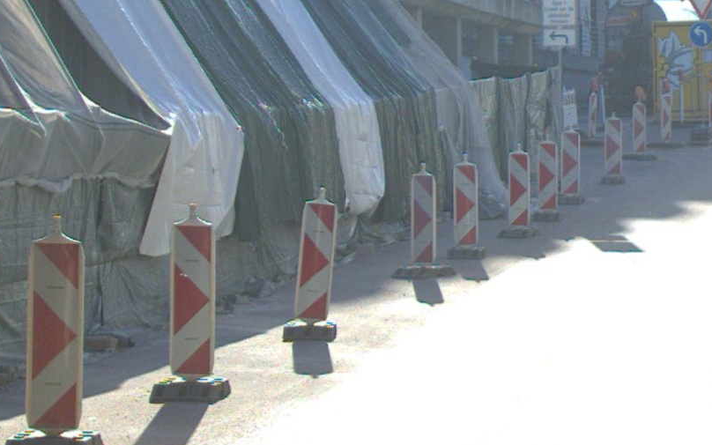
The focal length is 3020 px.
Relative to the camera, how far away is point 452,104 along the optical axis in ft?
148

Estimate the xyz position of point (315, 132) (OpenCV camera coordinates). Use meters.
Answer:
(-0.45, -1.00, 34.11)

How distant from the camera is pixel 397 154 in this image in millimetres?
39993

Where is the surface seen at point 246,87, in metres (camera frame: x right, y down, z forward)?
(-1.13, -1.38, 31.05)

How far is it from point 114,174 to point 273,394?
180 inches

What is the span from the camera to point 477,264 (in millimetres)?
36760

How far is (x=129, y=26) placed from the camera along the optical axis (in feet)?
93.7

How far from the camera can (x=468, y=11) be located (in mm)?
61640

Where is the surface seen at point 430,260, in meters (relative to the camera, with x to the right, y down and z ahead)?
(0.93, 0.47, 37.73)

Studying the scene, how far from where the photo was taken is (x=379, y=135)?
38.4m

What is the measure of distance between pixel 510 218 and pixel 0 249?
24.8 m

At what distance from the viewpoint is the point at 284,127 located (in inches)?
1263

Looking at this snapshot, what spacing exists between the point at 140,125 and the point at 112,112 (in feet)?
2.31

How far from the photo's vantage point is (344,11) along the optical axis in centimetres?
4211

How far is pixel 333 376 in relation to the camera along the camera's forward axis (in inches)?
881

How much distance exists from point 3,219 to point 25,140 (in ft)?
2.22

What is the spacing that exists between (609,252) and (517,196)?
7.98 m
